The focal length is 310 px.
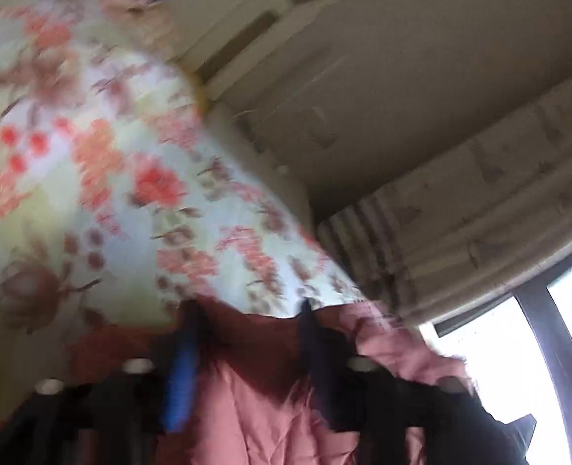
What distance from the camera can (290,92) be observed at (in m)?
1.017

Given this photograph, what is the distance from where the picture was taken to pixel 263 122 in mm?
1070

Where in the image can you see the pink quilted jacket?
[267,452]

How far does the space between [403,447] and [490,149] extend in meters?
1.201

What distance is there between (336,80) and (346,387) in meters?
1.136

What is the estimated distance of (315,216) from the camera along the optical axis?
1.354 m

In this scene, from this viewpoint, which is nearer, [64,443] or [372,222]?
[64,443]

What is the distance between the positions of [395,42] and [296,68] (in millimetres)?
392

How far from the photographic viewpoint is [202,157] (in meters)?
0.407

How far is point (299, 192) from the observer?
1176 millimetres

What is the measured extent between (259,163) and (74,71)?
2.649 ft

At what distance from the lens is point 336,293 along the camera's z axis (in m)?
0.566

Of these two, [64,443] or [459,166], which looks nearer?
[64,443]

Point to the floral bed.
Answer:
[20, 185]

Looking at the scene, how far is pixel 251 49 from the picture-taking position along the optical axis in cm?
90.0

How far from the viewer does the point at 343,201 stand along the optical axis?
137.4 cm

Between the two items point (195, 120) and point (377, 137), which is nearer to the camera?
point (195, 120)

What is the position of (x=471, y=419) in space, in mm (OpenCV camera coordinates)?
(47, 45, 54)

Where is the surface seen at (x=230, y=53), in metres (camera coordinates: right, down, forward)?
(-0.176, -0.616, 0.913)
